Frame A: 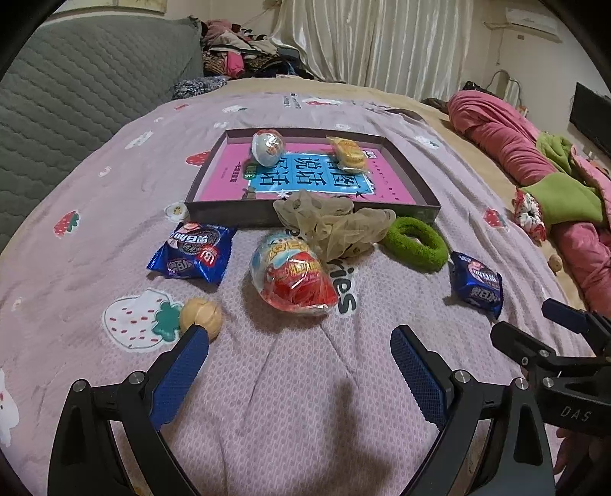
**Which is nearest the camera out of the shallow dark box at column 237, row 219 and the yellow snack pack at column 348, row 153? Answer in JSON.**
{"result": "shallow dark box"}

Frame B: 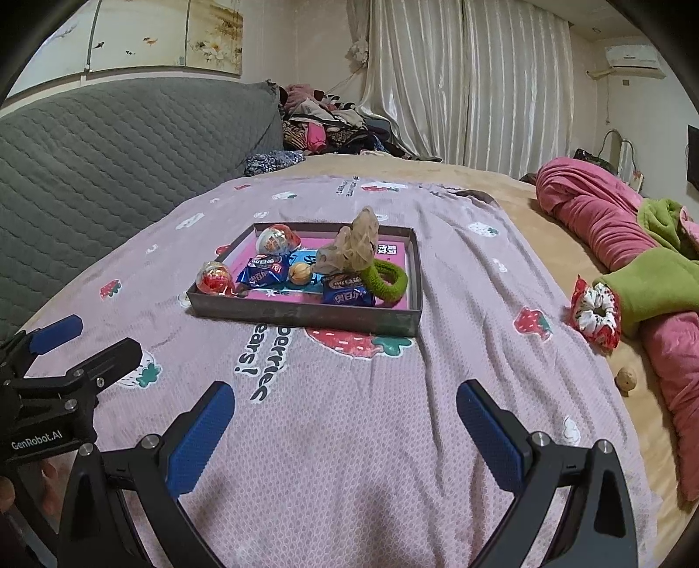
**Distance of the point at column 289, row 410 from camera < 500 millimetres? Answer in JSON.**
{"result": true}

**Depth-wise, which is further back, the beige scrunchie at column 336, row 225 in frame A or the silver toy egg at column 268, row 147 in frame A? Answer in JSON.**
{"result": "silver toy egg"}

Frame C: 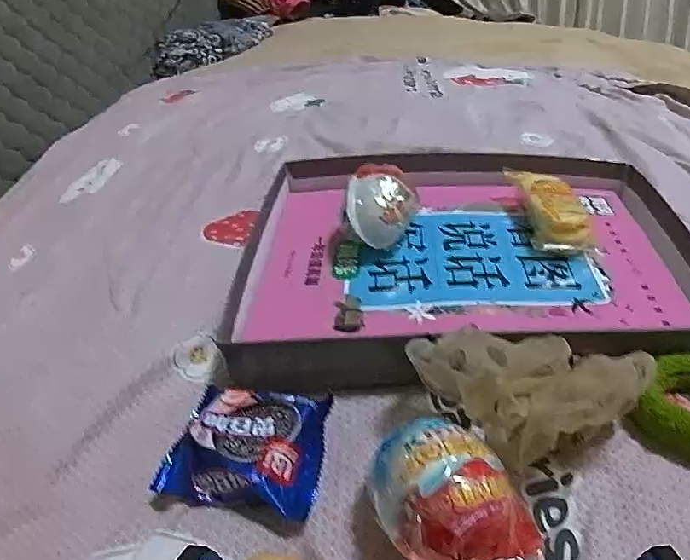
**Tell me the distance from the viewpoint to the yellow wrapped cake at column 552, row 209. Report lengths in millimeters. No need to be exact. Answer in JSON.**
{"result_mm": 351}

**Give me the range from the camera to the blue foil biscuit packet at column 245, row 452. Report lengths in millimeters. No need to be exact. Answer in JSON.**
{"result_mm": 218}

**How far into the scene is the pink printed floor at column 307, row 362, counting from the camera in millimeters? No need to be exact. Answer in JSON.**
{"result_mm": 269}

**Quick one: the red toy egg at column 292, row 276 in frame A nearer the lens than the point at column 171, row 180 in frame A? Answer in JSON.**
{"result": true}

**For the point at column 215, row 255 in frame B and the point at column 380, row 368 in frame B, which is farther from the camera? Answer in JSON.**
{"result": "point at column 215, row 255 in frame B"}

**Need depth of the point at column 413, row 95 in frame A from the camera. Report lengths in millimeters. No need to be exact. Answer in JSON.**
{"result_mm": 2038}

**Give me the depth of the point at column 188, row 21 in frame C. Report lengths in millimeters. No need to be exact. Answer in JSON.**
{"result_mm": 1315}

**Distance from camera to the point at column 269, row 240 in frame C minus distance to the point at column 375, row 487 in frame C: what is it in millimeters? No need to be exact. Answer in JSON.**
{"result_mm": 206}

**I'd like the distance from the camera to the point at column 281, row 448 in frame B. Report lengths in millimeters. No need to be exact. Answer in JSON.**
{"result_mm": 182}

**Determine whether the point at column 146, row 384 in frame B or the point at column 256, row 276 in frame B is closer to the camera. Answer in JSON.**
{"result": "point at column 146, row 384 in frame B"}

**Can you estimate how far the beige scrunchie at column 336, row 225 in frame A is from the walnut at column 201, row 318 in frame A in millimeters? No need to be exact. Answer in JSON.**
{"result_mm": 121}

